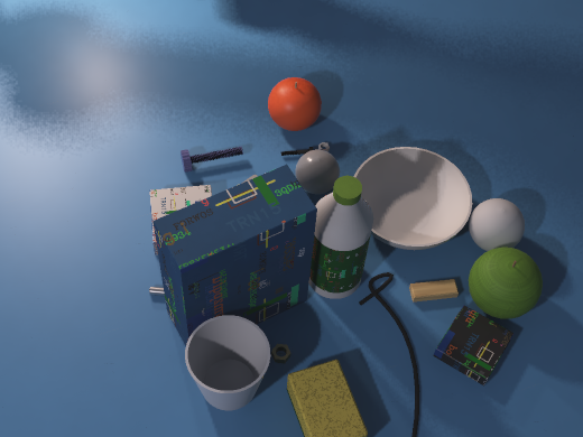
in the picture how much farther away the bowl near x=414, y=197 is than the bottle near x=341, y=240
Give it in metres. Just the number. 0.190
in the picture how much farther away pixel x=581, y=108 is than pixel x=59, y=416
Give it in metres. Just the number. 0.277
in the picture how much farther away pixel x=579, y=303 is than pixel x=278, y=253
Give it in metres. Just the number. 0.146
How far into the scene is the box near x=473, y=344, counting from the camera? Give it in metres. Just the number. 1.053
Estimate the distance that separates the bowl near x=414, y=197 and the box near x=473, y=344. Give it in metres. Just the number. 0.221
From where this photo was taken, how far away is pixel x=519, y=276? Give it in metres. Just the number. 1.040
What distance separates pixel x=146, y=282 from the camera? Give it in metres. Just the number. 1.102
